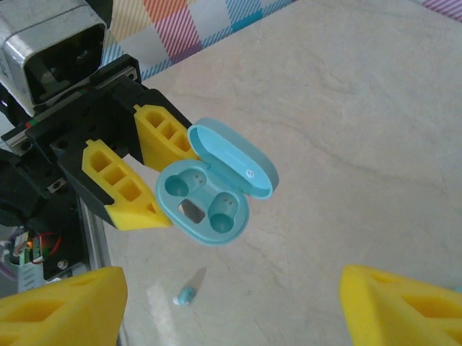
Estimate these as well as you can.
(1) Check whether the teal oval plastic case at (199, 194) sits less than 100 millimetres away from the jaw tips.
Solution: Yes.
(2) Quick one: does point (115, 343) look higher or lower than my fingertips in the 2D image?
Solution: Lower.
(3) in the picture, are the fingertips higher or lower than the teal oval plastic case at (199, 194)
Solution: Lower.
